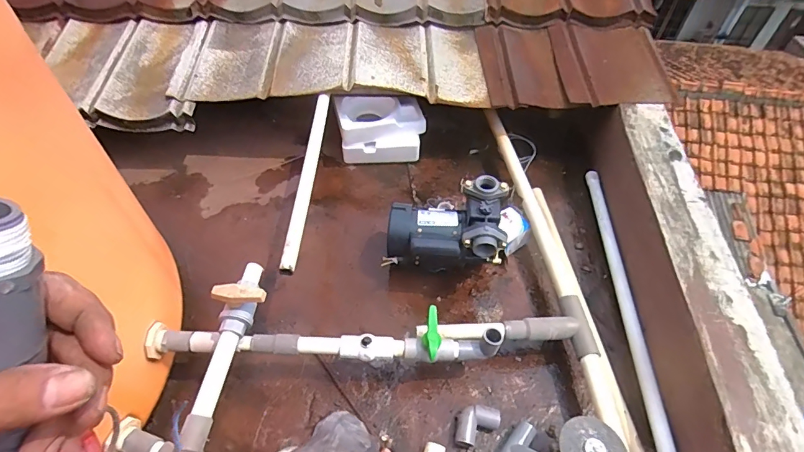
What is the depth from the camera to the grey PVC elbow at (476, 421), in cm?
72.7
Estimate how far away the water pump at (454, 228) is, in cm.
87.3
